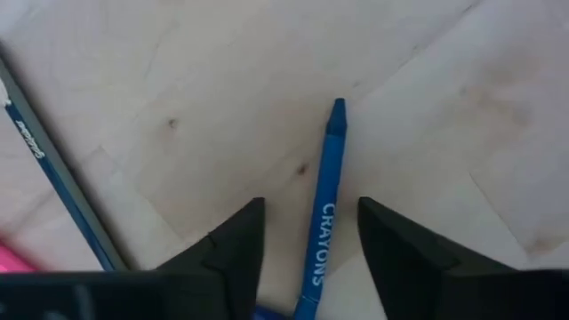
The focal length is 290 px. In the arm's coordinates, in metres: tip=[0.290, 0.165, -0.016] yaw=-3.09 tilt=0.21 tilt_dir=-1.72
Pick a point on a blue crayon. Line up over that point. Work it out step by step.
Blue crayon: pixel (331, 169)
Spot straight below the gripper: (313, 212)
Error right in the picture ~ 0.005 m
Error up in the picture ~ 0.019 m
Picture right, in the arm's axes = (cos(yaw), sin(yaw)) = (cos(-3.09), sin(-3.09)) = (-0.999, -0.052)
Picture up, in the arm's axes = (-sin(yaw), cos(yaw)) = (0.052, -0.999)
Move = error right * picture right + error up * picture up = 0.005 * (-0.999, -0.052) + 0.019 * (0.052, -0.999) = (-0.004, -0.019) m
Goal = tip + move = (0.290, 0.165) + (-0.004, -0.019) = (0.286, 0.146) m
Length of the move = sqrt((-0.004)**2 + (-0.019)**2) = 0.019 m
Lined up already (within 0.02 m)? 0.019 < 0.02, so yes
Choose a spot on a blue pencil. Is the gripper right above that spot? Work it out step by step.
Blue pencil: pixel (53, 179)
Spot straight below the gripper: (313, 212)
Error right in the picture ~ -0.089 m
Error up in the picture ~ 0.016 m
Picture right, in the arm's axes = (cos(yaw), sin(yaw)) = (cos(-3.09), sin(-3.09)) = (-0.999, -0.052)
Picture up, in the arm's axes = (-sin(yaw), cos(yaw)) = (0.052, -0.999)
Move = error right * picture right + error up * picture up = -0.089 * (-0.999, -0.052) + 0.016 * (0.052, -0.999) = (0.090, -0.011) m
Goal = tip + move = (0.290, 0.165) + (0.090, -0.011) = (0.380, 0.154) m
Length of the move = sqrt(0.090**2 + (-0.011)**2) = 0.091 m
Lined up (within 0.02 m)? 0.091 >= 0.02, so no
